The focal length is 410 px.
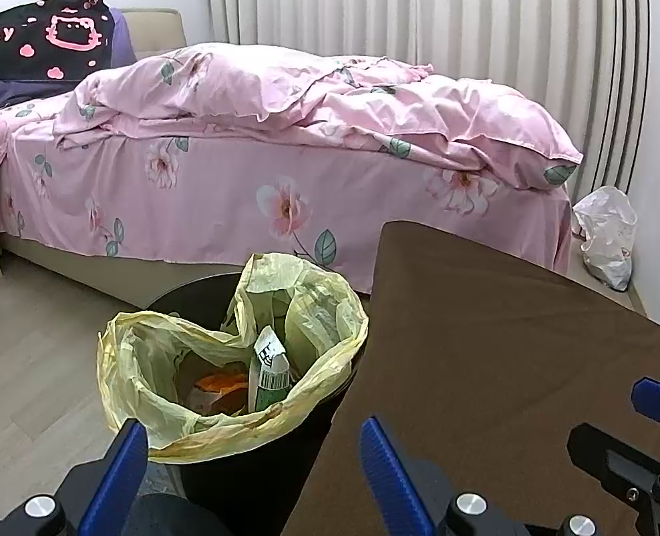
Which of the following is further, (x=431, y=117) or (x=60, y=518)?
(x=431, y=117)

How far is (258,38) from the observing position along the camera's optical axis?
2.382 metres

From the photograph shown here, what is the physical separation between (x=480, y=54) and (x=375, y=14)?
0.639 m

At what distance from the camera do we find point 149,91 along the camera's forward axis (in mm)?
764

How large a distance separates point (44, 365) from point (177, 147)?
0.716 m

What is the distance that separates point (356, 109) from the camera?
668mm

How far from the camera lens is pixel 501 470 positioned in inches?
9.27

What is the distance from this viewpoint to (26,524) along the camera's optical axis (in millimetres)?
49

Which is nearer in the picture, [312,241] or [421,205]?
[421,205]

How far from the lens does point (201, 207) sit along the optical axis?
825 mm

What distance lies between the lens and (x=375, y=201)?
67.3 cm

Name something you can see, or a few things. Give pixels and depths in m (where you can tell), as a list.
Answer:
- pink bed (289,167): 0.709 m
- black trash bin (256,488)
- brown desk (489,368): 0.324 m

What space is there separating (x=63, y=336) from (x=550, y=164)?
4.130 feet

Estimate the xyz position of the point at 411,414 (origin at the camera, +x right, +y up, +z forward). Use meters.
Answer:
(0.059, -0.098, 0.266)

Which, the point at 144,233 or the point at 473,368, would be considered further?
the point at 144,233

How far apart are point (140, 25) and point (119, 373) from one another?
234.8cm

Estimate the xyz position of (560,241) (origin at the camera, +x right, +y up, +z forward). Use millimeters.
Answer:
(389, 56, 613)

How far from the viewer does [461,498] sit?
0.243 ft
